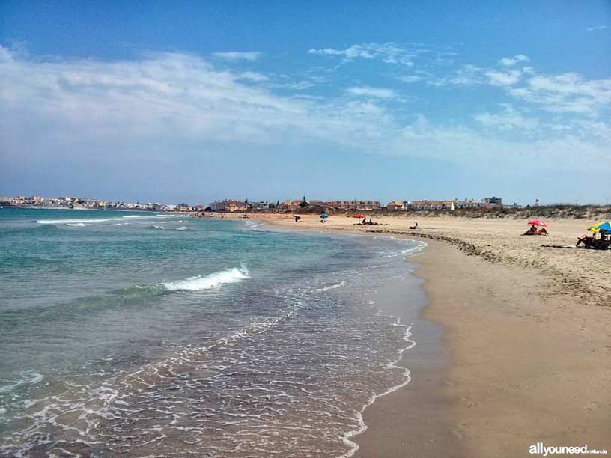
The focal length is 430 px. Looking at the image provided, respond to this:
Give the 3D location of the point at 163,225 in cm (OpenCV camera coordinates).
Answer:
(-2141, -51, 6438)

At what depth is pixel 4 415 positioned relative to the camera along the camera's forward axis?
453cm

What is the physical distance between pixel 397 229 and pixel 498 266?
33.1 m

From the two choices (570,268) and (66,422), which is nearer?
(66,422)

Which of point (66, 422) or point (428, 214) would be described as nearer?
point (66, 422)

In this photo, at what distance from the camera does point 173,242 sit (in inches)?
1226

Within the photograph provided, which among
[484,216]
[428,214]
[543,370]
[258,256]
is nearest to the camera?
[543,370]

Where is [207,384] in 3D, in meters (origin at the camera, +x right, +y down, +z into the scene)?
(-1.25, 1.97, 5.40)

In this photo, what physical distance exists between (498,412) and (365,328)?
3.85 m

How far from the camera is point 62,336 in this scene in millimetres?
7434

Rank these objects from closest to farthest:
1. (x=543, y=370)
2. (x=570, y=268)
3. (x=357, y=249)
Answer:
1. (x=543, y=370)
2. (x=570, y=268)
3. (x=357, y=249)

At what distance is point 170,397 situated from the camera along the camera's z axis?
16.5ft

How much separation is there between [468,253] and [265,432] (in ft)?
59.0

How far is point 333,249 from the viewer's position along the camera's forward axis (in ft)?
86.7

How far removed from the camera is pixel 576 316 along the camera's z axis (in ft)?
25.0

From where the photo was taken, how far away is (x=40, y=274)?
14805 millimetres

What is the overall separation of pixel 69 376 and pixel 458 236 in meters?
30.4

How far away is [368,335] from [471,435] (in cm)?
370

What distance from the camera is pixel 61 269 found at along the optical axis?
16.3 m

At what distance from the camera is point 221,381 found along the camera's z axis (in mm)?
5492

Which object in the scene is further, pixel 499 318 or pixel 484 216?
pixel 484 216

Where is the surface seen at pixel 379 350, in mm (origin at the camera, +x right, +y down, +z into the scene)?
(1145, 1889, 6621)

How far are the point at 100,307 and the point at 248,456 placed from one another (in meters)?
7.33
